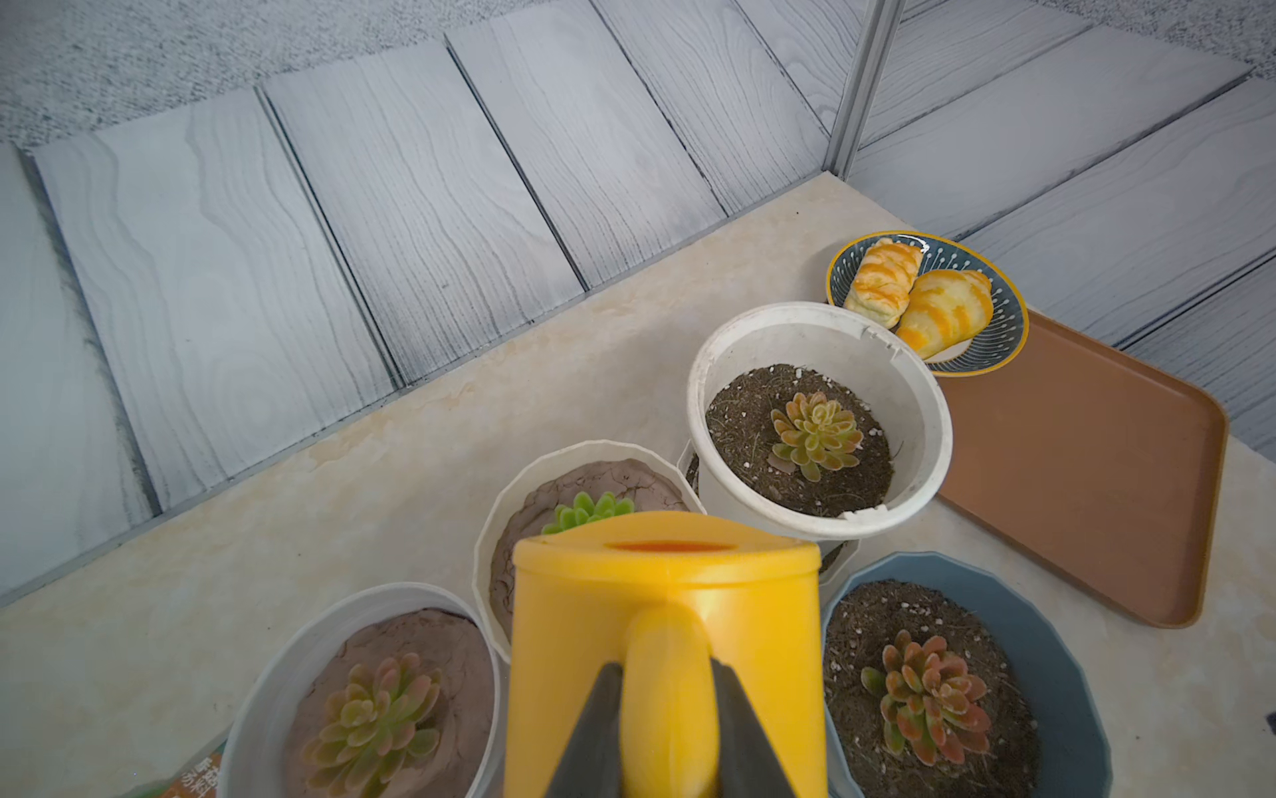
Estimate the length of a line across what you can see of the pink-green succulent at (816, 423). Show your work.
Real size ≈ 6.0 cm
Edge pixels: (816, 392), (818, 481)
Size in pixels = √((818 − 816)² + (481 − 392)²) = 89 px
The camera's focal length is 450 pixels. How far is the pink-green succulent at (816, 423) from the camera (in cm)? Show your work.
Depth = focal length × real size ÷ size in pixels = 450 × 6.0 ÷ 89 = 30.3 cm
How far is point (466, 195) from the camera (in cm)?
40.1
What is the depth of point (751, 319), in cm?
32.8
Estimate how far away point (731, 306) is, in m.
0.53
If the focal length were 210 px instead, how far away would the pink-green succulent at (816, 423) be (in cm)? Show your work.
Depth = focal length × real size ÷ size in pixels = 210 × 6.0 ÷ 89 = 14.2 cm
